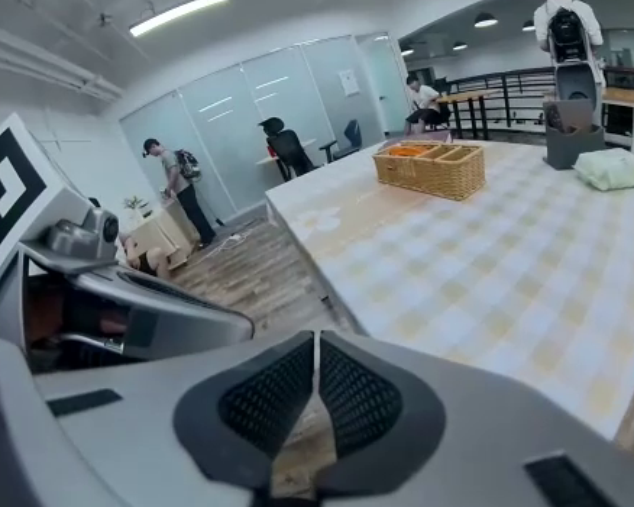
Q: what depth is the spot at (241, 61) at
Use centimetres. A rough figure will do. Format: JSON
A: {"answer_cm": 265}
Q: Report the depth value at the spot at (375, 89). Use centimetres. A rough figure will do. Format: JSON
A: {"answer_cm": 370}
Q: From the camera, how far is the spot at (132, 219)? Use centimetres. A rough figure will do. Format: JSON
A: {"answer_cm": 236}
Q: Where along the depth axis is the spot at (450, 126), counting from the camera? Use centimetres. A rough figure will do. Format: JSON
A: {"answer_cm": 331}
